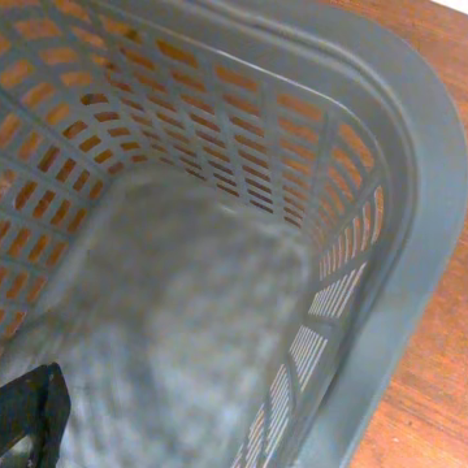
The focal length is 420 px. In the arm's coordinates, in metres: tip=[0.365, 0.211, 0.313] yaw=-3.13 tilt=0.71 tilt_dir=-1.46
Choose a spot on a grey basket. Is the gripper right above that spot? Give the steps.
Grey basket: pixel (33, 96)
Going straight down, the gripper lands at: (305, 352)
Offset right in the image ≈ -0.196 m
Offset up in the image ≈ 0.181 m
Image right, in the arm's axes = (cos(yaw), sin(yaw)) = (cos(-3.13), sin(-3.13)) = (-1.000, -0.012)
Image up, in the arm's axes = (-sin(yaw), cos(yaw)) = (0.012, -1.000)
Move = offset right × image right + offset up × image up = -0.196 × (-1.000, -0.012) + 0.181 × (0.012, -1.000) = (0.198, -0.179) m
New position = tip + move = (0.365, 0.211) + (0.198, -0.179) = (0.563, 0.032) m
Length of the move = √(0.198² + (-0.179)²) = 0.267 m
Lined up (within 0.02 m)? 0.267 ≥ 0.02, so no
